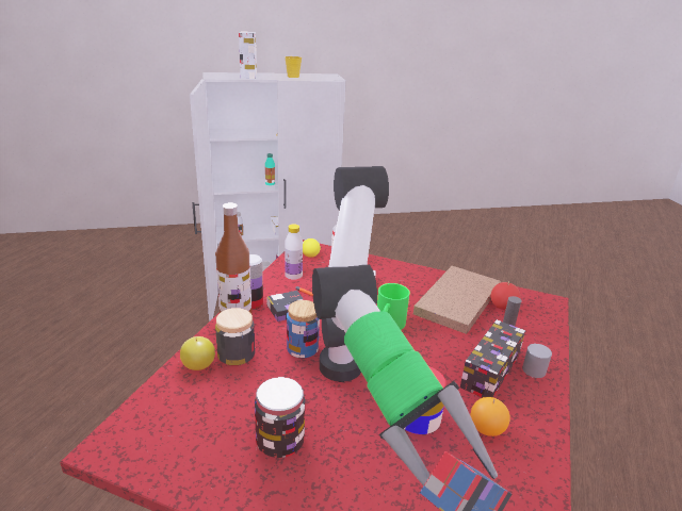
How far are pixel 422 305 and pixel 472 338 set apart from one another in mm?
148

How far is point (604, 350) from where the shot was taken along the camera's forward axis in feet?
8.394

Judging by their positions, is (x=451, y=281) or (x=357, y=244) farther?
(x=451, y=281)

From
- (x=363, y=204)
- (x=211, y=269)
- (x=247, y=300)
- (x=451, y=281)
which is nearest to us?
(x=363, y=204)

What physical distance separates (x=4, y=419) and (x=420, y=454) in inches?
70.78

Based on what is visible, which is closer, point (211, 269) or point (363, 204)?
point (363, 204)

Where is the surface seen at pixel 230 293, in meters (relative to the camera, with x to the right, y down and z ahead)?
(-0.251, 0.086, 1.186)

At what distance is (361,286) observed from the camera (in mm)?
701

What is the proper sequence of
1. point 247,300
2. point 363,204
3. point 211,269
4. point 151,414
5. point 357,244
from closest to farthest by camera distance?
point 357,244
point 363,204
point 151,414
point 247,300
point 211,269

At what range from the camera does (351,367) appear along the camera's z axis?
3.542 feet

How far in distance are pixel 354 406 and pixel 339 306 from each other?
41.2cm

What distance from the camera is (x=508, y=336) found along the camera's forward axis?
3.731 ft

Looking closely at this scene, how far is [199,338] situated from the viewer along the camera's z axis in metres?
1.095

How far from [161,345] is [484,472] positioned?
1870 millimetres

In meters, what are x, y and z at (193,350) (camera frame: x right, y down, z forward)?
(-0.302, 0.195, 1.066)

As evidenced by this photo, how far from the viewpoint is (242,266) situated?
3.821 ft

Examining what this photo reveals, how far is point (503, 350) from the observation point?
1093 mm

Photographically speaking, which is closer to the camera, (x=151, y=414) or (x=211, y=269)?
(x=151, y=414)

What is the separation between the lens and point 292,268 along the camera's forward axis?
1431 millimetres

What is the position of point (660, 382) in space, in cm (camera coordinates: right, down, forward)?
(145.3, 58.0, 236.9)

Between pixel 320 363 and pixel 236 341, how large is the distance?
7.20 inches

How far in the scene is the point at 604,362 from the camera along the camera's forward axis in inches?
97.56

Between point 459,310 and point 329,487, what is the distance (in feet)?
1.946
